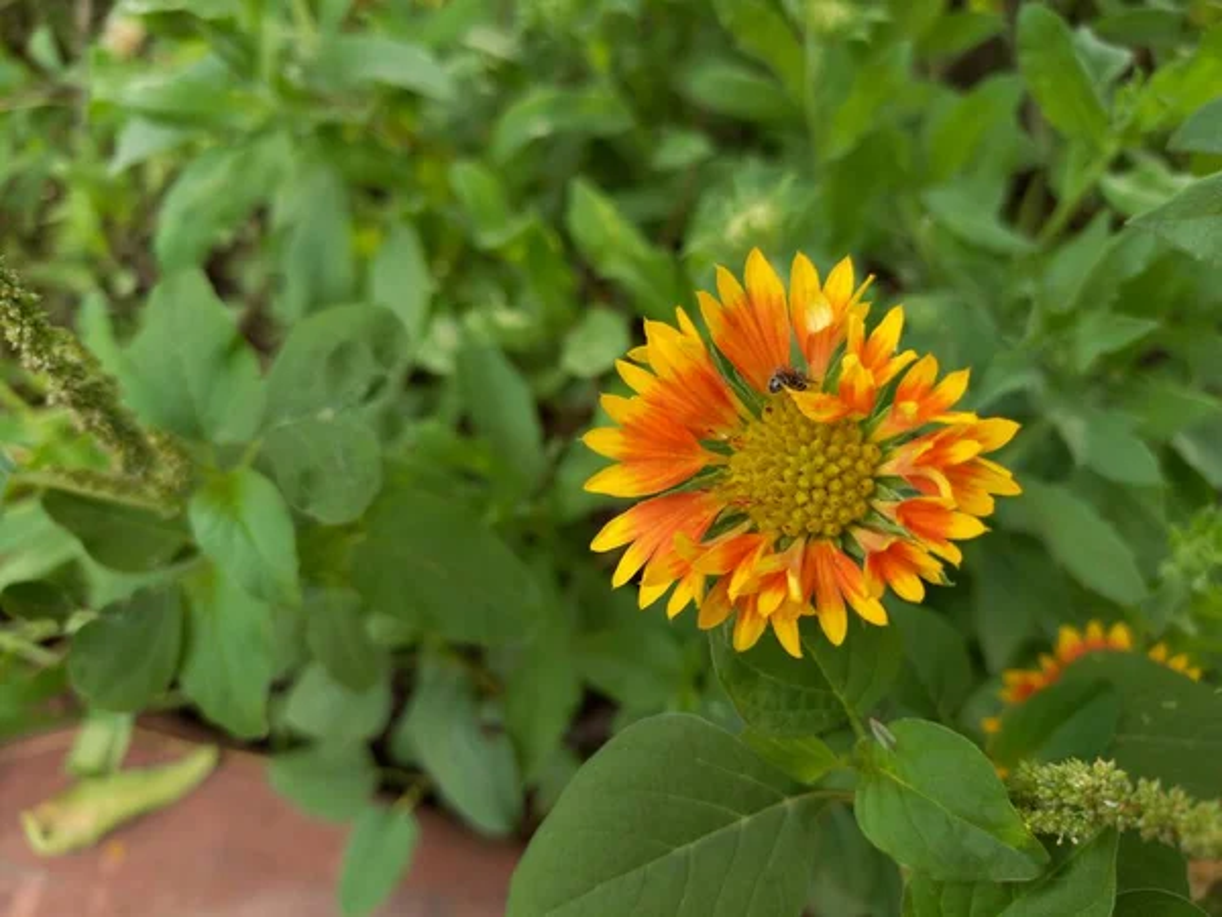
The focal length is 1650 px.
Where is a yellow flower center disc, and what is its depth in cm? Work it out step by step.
Position in the image: (801, 473)
Endpoints: (730, 459), (872, 486)
Span in pixels = √((872 − 730)² + (486 − 459)²) = 145 px
Actual span ≈ 2.0 cm
Depth = focal length × actual span / span in pixels = 1650 × 2.0 / 145 = 22.8 cm
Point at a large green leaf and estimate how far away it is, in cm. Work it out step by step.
Position in the image: (941, 807)
Endpoints: (862, 744), (1033, 877)
Span in pixels = √((1033 − 862)² + (877 − 744)²) = 217 px
Actual span ≈ 2.8 cm
Depth = focal length × actual span / span in pixels = 1650 × 2.8 / 217 = 21.3 cm
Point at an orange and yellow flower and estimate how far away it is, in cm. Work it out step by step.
Position in the image: (793, 459)
Endpoints: (585, 439), (1017, 483)
Span in pixels = √((1017 − 585)² + (483 − 439)²) = 434 px
Actual span ≈ 5.8 cm
Depth = focal length × actual span / span in pixels = 1650 × 5.8 / 434 = 22.1 cm
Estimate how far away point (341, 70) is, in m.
0.330
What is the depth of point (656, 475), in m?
0.224
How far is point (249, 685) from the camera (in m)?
0.268
